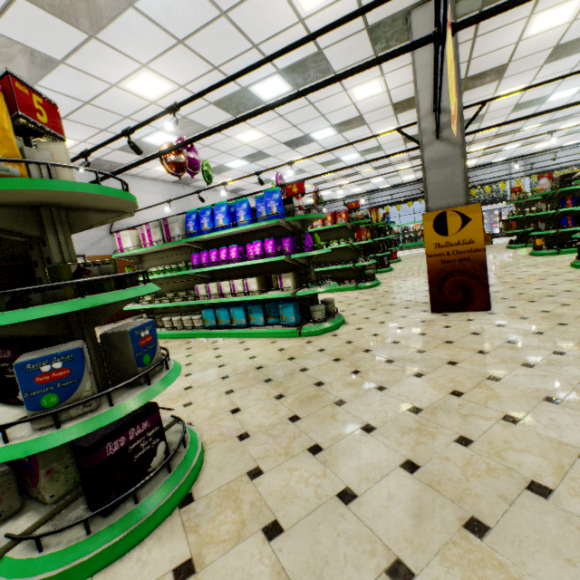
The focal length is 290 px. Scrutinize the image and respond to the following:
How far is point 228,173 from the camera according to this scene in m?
12.3

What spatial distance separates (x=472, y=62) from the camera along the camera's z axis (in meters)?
6.70

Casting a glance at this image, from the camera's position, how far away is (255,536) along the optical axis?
1.49 meters

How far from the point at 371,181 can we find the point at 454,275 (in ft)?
53.0

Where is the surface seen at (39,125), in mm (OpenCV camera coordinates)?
(-1371, -900, 1587)

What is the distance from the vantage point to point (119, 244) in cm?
637

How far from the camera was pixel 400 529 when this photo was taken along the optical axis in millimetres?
1411

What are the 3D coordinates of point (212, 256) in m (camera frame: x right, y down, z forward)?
(-1.42, -0.60, 5.30)

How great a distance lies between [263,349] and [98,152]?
7976mm

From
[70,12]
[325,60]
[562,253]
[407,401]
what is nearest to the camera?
[407,401]

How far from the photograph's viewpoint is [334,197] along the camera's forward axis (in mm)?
23031

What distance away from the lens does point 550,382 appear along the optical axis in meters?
2.40

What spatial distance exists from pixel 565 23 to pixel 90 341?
9.69 m

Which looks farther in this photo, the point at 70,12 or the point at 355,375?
the point at 70,12

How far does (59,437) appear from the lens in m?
1.38

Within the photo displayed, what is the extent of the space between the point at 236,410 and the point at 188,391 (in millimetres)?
879

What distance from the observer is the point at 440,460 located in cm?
179

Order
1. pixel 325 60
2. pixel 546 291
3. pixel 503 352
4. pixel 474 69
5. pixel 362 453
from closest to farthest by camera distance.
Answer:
pixel 362 453 < pixel 503 352 < pixel 546 291 < pixel 325 60 < pixel 474 69

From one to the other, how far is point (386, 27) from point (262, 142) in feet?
16.7

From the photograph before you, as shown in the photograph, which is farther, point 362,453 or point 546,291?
point 546,291

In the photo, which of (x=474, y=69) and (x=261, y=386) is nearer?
(x=261, y=386)

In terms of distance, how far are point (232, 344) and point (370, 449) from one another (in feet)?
10.9

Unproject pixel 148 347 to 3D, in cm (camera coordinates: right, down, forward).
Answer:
(-92, 37, 188)
